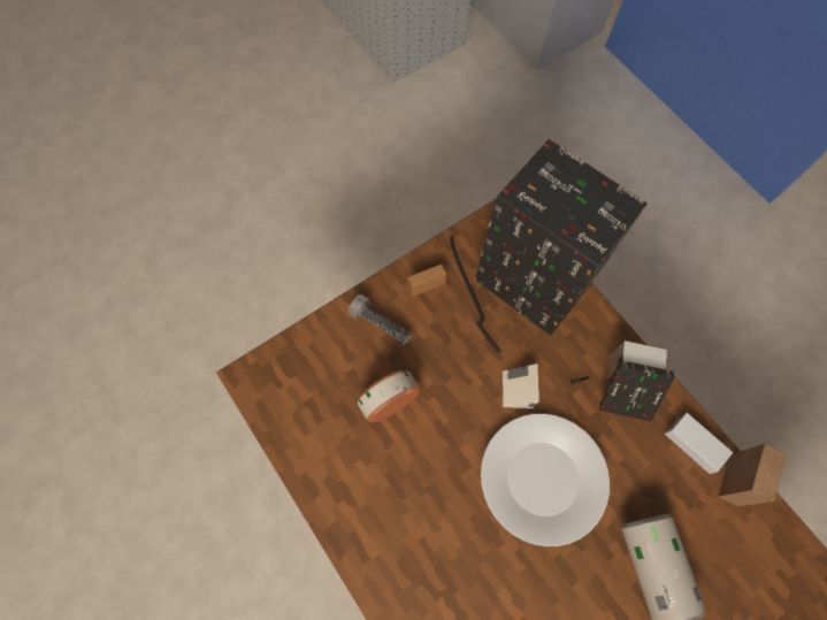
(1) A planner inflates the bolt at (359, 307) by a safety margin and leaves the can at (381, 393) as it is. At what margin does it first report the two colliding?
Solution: ~5.1 cm.
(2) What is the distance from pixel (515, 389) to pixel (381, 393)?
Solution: ~20.5 cm.
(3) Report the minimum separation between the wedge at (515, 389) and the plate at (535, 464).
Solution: ~1.2 cm.
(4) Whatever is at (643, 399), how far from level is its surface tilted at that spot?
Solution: ~59°.
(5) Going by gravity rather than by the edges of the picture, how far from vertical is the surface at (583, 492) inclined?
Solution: ~67°.
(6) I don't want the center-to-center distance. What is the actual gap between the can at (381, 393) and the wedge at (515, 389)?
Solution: ~12.9 cm.
